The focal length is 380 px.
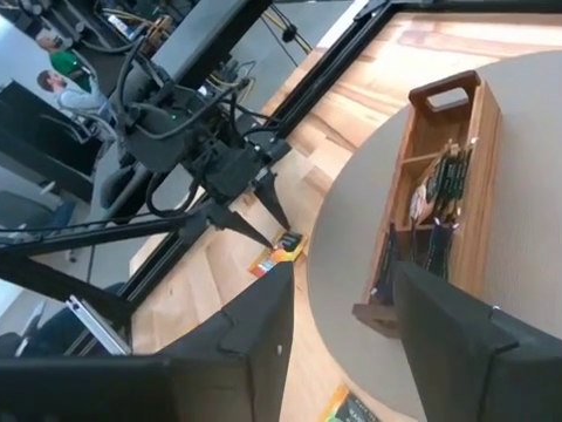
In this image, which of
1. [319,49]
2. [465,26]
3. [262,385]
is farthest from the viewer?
[319,49]

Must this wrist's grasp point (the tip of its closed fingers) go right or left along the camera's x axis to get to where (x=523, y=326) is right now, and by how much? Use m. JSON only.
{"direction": "right", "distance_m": 0.025}

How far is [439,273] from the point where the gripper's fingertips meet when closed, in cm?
16.6

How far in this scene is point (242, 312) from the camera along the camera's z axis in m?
0.073

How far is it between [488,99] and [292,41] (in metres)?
1.080

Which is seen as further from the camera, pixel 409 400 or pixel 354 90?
pixel 354 90

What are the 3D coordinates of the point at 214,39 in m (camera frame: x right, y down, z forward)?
(-0.149, -0.391, 0.879)

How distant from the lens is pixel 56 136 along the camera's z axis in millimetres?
4831

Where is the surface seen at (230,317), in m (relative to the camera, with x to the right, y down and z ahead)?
(-0.009, 0.020, 0.071)

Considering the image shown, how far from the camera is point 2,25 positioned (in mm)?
4656

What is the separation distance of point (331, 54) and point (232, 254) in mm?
401

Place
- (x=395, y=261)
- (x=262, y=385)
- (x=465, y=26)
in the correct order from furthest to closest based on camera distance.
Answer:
(x=465, y=26) → (x=395, y=261) → (x=262, y=385)

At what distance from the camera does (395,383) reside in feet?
0.990

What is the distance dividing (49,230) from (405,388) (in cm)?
59.4

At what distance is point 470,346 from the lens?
6.4 centimetres

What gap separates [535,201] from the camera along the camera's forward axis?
298 millimetres

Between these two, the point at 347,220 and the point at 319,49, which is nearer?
the point at 347,220

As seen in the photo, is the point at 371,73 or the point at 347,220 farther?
the point at 371,73

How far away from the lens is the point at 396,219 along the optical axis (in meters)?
0.340

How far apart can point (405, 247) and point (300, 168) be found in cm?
31.3

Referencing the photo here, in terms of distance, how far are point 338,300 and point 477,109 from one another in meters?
0.227

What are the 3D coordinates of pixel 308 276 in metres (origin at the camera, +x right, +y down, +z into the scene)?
(0.033, 0.076, 0.443)

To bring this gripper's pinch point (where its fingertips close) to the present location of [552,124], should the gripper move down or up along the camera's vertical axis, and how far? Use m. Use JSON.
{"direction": "up", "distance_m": 0.098}

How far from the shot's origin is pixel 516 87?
374 millimetres

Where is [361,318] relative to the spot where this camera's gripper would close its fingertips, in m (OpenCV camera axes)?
(0.043, 0.064, 0.183)

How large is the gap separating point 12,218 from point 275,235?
4.852 meters

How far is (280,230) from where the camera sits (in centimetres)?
53.2
